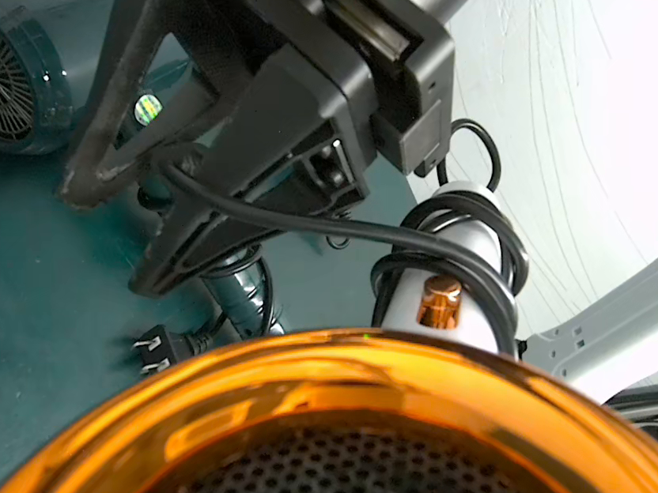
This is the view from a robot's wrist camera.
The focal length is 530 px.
Would you say the surface at (100, 343) is behind the surface at (548, 216), depth-wise, from the camera's view?
nope
Compute the norm of the vector from the surface at (74, 327) to the surface at (100, 343).
approximately 1.5 cm
From the camera, how far is the surface at (74, 327)?
approximately 27.1 cm
distance from the surface at (601, 348) to the surface at (486, 67)?
approximately 39.8 cm
